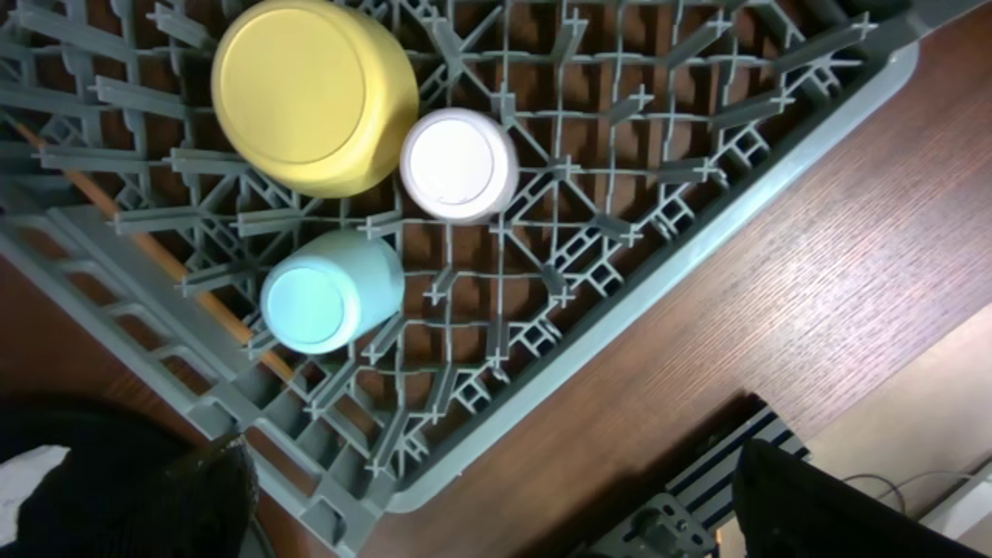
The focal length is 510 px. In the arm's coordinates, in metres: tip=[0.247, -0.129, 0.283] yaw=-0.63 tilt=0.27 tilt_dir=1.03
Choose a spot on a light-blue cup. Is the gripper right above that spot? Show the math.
Light-blue cup: at (332, 289)
Where the gripper would land: (502, 264)
Offset right in the picture: about -0.093 m
Offset up in the picture: about -0.002 m
Picture right, in the arm's axes = (cos(yaw), sin(yaw)) = (cos(-0.63), sin(-0.63)) = (0.808, -0.589)
Picture up, in the arm's axes = (-sin(yaw), cos(yaw)) = (0.589, 0.808)
Move = offset right * picture right + offset up * picture up = -0.093 * (0.808, -0.589) + (-0.002) * (0.589, 0.808) = (-0.076, 0.053) m
Target = tip + move = (0.247, -0.129) + (-0.076, 0.053) = (0.171, -0.076) m
Distance to move = sqrt((-0.076)^2 + 0.053^2) = 0.093 m
Lined up (within 0.02 m)? 0.093 >= 0.02, so no
